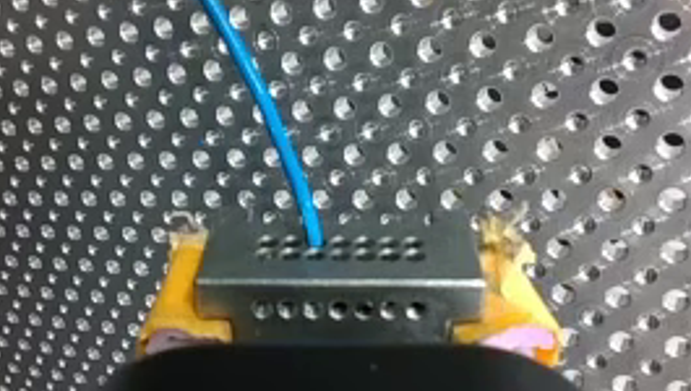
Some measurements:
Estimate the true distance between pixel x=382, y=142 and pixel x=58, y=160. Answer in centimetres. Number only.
18.7
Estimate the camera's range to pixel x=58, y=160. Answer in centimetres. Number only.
40.6
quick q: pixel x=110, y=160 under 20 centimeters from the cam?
No
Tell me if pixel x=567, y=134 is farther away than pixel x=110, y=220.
No
